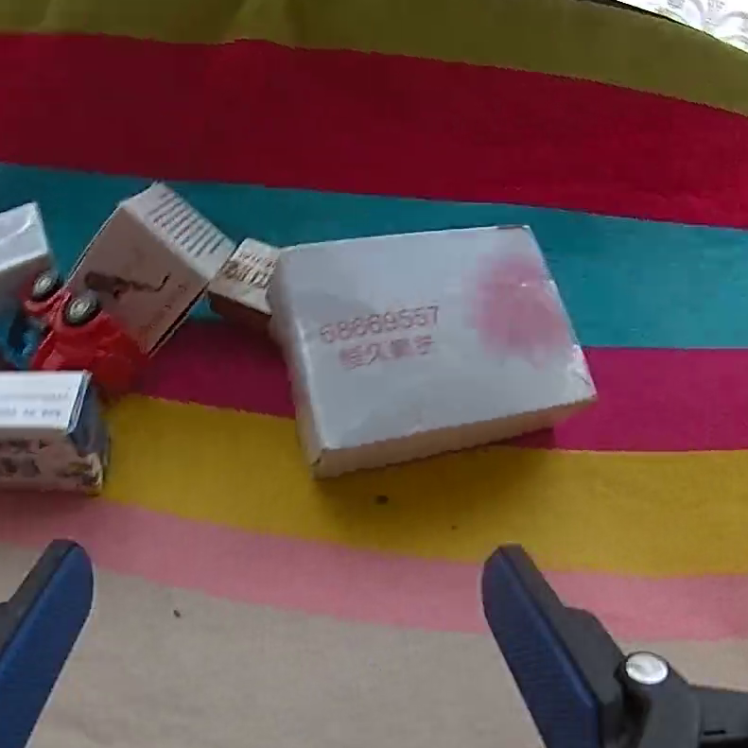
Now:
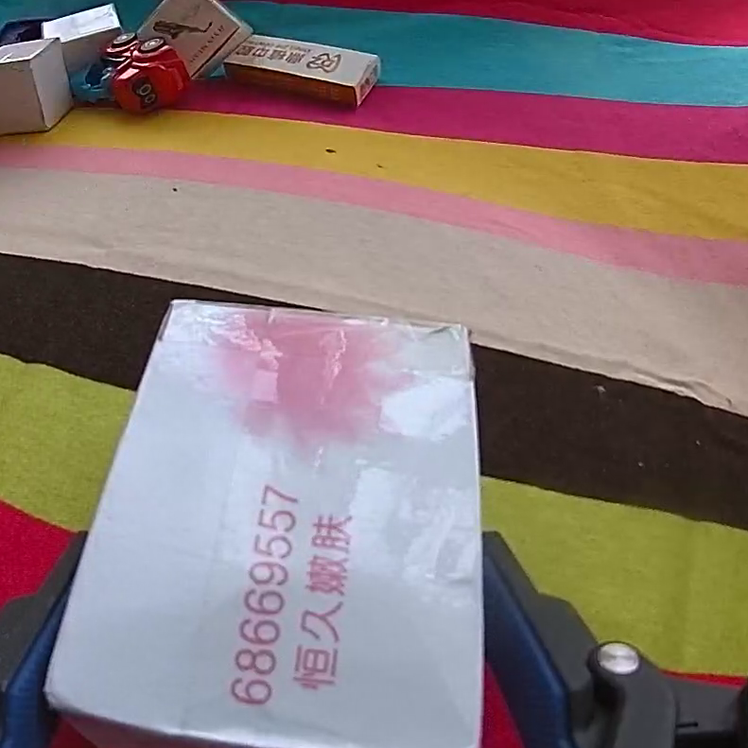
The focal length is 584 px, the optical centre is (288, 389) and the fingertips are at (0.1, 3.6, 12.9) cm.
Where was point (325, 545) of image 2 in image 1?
out of view
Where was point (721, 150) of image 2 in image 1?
out of view
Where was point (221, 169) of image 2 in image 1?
[234, 560]
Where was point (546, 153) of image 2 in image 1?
[650, 462]
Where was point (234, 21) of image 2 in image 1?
[199, 269]
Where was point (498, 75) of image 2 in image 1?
[577, 318]
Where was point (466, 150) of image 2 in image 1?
[556, 473]
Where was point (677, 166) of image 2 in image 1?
out of view
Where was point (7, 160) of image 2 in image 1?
out of view
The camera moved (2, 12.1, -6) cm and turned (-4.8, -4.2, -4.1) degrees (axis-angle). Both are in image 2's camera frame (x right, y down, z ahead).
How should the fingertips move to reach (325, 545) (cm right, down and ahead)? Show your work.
In image 1: out of view, so can't triangulate
Depth by eye ~ 8.5 cm
Right of the camera = (x - centre x) * depth / focal length = (325 - 288) * 8.5 / 584 = 0.5 cm
Down from the camera = (y - centre y) * depth / focal length = (545 - 389) * 8.5 / 584 = 2.3 cm
From the fingertips = (right, down, depth) - fingertips = (0.5, 2.3, 8.5) - (0.1, 3.6, 12.9) = (0.4, -1.3, -4.4) cm
Between the fingers? no
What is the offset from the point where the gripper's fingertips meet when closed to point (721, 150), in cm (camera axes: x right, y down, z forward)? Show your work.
In image 1: out of view, so can't triangulate
Depth by eye ~ 18.9 cm
Right of the camera ~ 19.2 cm
Down from the camera ~ -10.6 cm
From the fingertips = (right, down, depth) - fingertips = (19.2, -10.6, 18.9) - (0.1, 3.6, 12.9) = (19.1, -14.2, 6.0) cm
Between the fingers? no
